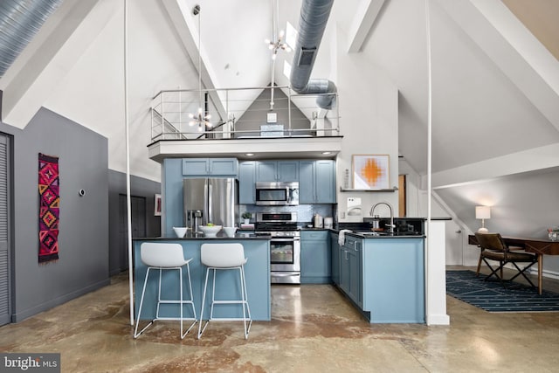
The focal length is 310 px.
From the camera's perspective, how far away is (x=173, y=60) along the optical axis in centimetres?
582

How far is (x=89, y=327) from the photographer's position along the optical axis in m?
3.33

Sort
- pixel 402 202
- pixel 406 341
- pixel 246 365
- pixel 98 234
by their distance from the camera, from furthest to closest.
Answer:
pixel 402 202, pixel 98 234, pixel 406 341, pixel 246 365

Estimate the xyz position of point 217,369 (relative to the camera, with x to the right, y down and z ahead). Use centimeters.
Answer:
(-49, 144, 240)

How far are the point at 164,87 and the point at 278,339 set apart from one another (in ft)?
17.1

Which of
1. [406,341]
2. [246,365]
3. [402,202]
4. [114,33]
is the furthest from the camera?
[402,202]

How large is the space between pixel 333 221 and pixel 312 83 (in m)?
2.68

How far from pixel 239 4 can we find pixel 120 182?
4.23 metres

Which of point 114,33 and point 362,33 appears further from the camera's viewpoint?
point 362,33

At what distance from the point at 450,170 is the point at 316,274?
3.30 metres

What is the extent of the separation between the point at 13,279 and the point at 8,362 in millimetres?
1319

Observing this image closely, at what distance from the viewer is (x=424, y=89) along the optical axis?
16.5ft

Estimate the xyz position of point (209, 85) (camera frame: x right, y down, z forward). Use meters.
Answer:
(-1.82, -2.62, 7.89)

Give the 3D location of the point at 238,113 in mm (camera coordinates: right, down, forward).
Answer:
(-1656, -2893, 12172)

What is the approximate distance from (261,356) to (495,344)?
218cm

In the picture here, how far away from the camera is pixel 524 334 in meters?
3.07

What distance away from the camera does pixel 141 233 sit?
7266 mm

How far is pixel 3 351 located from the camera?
2.76 metres

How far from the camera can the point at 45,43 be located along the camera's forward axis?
3244 millimetres

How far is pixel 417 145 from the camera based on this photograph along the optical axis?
21.0 feet

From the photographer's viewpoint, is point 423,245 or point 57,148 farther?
point 57,148

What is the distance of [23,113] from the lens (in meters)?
3.49
